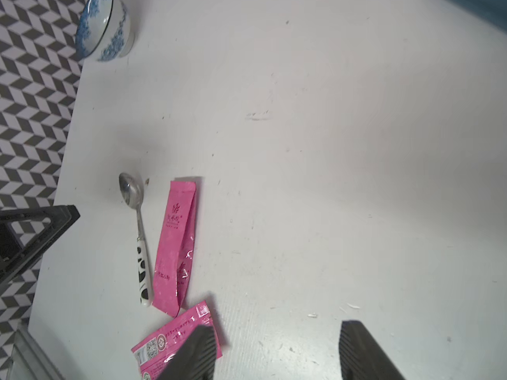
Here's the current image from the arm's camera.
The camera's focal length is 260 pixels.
Would the long pink sachet near [172, 271] get closer to the centre if the camera's view shifted left?
yes
Suppose a camera move to centre the long pink sachet near [172, 271] is too small. Which side of centre will the long pink sachet near [172, 271] still be on, right or left?
left
